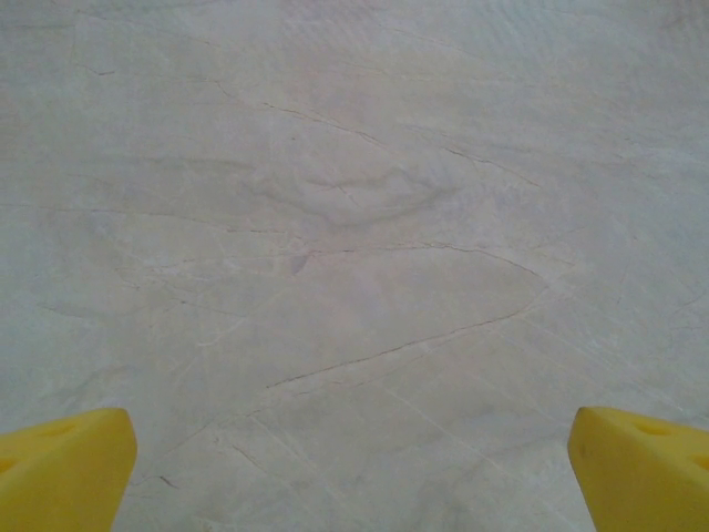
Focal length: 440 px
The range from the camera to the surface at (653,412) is fifteen centimetres.
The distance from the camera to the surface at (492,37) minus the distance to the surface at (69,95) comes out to six centimetres.
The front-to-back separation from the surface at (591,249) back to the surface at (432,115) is five centimetres.
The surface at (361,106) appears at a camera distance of twenty-four centimetres.
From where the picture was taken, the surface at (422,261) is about eighteen centimetres away.
